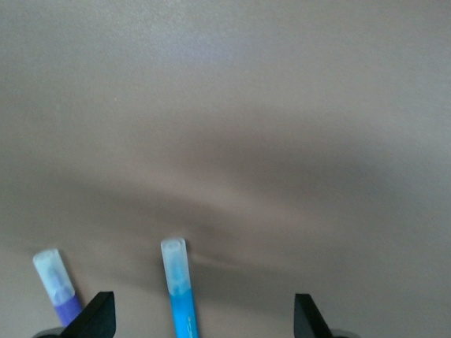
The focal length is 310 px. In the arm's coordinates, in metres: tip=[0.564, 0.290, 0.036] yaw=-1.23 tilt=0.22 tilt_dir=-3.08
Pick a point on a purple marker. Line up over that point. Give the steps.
Purple marker: at (62, 293)
Spot straight below the gripper: (214, 264)
Offset right in the picture ≈ -0.100 m
Offset up in the picture ≈ -0.019 m
Picture right, in the arm's axes = (cos(yaw), sin(yaw)) = (cos(-1.23), sin(-1.23)) = (0.334, -0.942)
Picture up, in the arm's axes = (-sin(yaw), cos(yaw)) = (0.942, 0.334)
Move = offset right * picture right + offset up * picture up = -0.100 * (0.334, -0.942) + (-0.019) * (0.942, 0.334) = (-0.051, 0.088) m
Goal = tip + move = (0.564, 0.290) + (-0.051, 0.088) = (0.513, 0.378) m
Distance to move = sqrt((-0.051)^2 + 0.088^2) = 0.102 m
Lined up before the move (within 0.02 m)? 0.102 >= 0.02, so no
